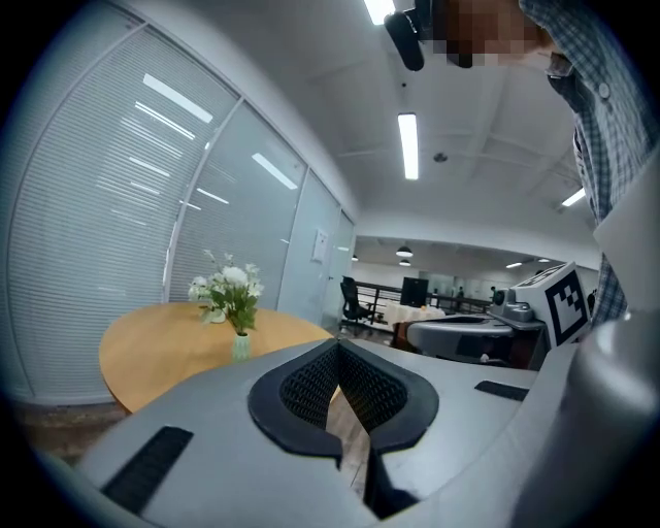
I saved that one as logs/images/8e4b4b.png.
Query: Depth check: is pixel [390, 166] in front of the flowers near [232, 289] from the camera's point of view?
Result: Nope.
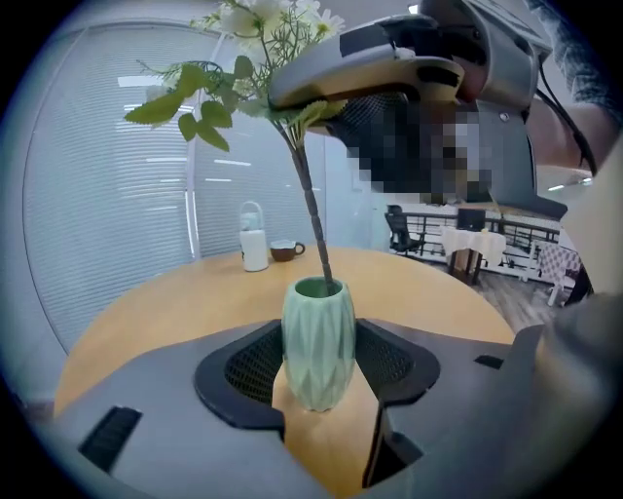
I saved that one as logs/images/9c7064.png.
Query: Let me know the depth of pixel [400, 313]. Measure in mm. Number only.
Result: 230
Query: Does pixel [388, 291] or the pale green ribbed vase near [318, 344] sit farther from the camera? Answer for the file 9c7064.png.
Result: pixel [388, 291]
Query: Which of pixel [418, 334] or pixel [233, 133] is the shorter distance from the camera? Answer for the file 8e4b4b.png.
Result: pixel [418, 334]
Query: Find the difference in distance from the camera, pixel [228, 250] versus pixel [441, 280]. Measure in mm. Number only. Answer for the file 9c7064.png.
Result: 477
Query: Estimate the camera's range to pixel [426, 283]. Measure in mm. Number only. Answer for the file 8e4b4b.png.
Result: 2304
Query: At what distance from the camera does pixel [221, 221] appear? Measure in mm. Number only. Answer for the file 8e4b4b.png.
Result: 998
